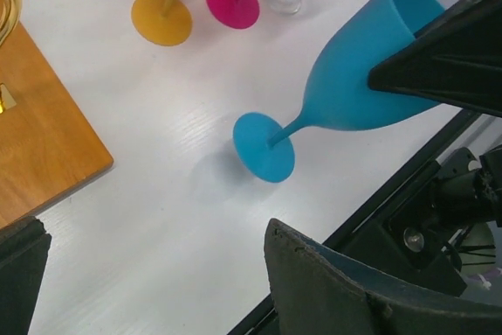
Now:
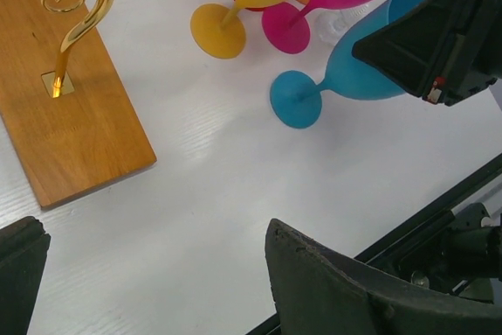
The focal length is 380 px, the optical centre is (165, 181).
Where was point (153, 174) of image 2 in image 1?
[113, 176]
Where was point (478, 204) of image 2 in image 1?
[463, 148]
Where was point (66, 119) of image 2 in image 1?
[11, 135]
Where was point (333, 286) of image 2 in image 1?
on the gripper
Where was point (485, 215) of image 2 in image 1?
[472, 159]
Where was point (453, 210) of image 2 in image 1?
[438, 159]
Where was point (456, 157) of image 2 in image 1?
hidden
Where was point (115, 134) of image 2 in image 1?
[66, 141]
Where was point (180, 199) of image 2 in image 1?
[146, 197]
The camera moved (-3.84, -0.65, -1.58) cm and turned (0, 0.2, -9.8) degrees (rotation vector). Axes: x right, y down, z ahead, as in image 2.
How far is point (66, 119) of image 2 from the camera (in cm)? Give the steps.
Same point in image 1: (11, 135)
Lens distortion: small
Without the rotation = (11, 135) rotated by (0, -0.2, 9.8) degrees = (20, 109)
Parallax in x = 20 - 66 = -46 px
Pixels from centre = 20 - 165 = -145 px
Depth = (focal length * move right - pixels from centre * move ahead) / parallax = (380 * (-3.84) - (-145) * (-1.58)) / (-46) = (-1459.2 - 229.1) / (-46) = -1688.3 / (-46) = 36.7 cm
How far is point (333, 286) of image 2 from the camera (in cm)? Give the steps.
Same point in image 1: it moves with the camera, so can't triangulate
Estimated depth: about 8.5 cm
